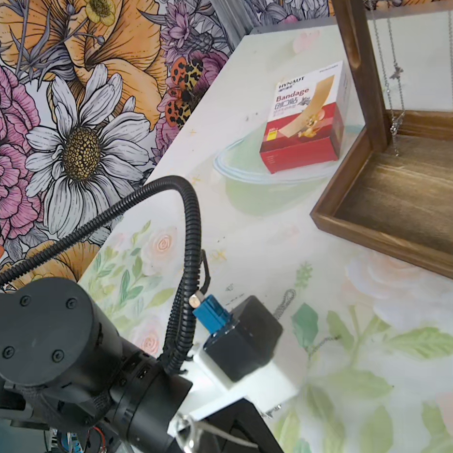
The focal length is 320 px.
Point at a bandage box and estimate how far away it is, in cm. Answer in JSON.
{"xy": [302, 136], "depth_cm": 44.4}
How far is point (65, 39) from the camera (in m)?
0.602
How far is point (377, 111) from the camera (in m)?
0.375
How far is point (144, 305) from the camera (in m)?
0.560
